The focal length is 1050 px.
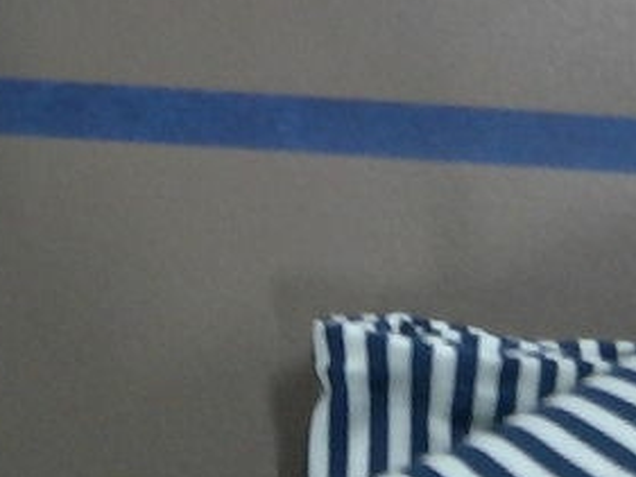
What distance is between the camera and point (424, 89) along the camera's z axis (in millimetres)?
181

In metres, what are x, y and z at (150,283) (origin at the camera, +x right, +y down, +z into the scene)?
(-0.028, 0.007, 0.174)

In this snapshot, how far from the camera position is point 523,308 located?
0.176m

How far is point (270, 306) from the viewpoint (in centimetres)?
17.4

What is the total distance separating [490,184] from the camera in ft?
0.587

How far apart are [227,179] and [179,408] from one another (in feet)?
0.125

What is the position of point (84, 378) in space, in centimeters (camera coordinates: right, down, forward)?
(-3.7, 2.2, 17.1)

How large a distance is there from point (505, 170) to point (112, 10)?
0.242ft

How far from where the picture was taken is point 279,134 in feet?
0.587

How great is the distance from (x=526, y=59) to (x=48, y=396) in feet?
0.322

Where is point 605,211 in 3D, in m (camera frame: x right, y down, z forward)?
(0.048, -0.005, 0.179)

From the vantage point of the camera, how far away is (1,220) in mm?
175

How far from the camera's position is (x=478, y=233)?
177mm

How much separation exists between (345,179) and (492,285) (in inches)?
1.18

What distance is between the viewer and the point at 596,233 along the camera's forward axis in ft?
0.584

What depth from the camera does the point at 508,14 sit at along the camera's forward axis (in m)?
0.184

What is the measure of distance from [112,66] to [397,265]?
6.0cm
